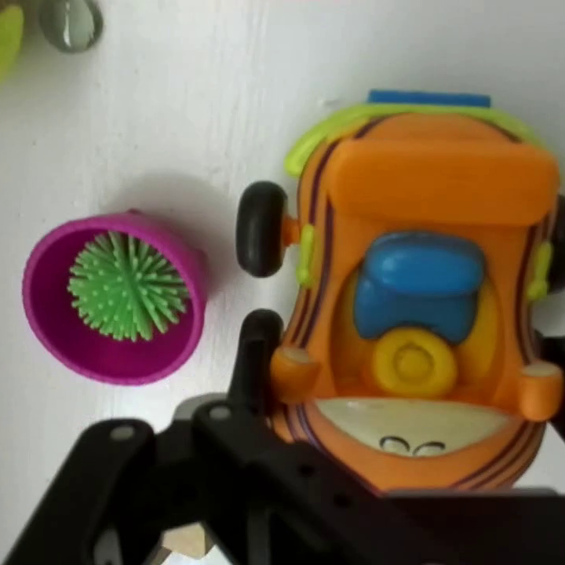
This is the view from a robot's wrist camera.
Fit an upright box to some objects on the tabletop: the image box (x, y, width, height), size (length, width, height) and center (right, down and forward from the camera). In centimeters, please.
- purple plastic cup: [23, 210, 184, 175], [5.8, 5.5, 3.6], [-5.2, 0.2, 19.9] cm

